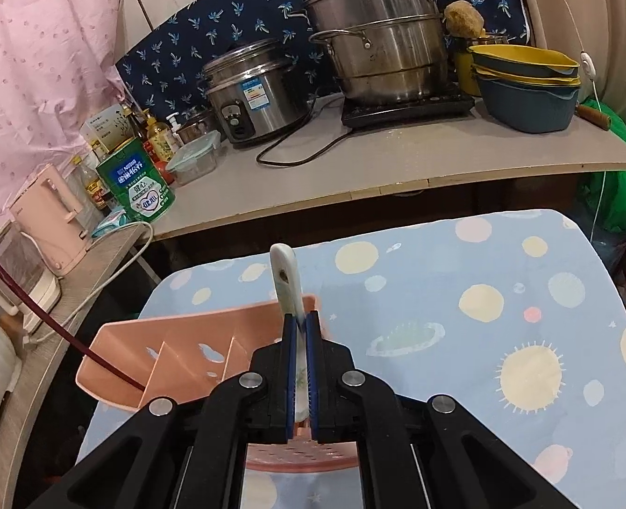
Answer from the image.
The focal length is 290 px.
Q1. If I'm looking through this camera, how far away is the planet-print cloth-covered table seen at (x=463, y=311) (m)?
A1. It's about 0.252 metres away.

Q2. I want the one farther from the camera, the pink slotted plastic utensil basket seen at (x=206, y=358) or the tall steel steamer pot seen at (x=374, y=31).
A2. The farther one is the tall steel steamer pot.

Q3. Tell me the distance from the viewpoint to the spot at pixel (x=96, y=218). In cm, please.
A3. Somewhere near 78.9 centimetres.

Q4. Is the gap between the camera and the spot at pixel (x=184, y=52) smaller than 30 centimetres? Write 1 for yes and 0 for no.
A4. 0

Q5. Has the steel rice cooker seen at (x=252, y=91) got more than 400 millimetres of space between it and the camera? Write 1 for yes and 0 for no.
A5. 1

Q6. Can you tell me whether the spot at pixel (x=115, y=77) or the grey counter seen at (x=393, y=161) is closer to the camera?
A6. The grey counter seen at (x=393, y=161), by the look of it.

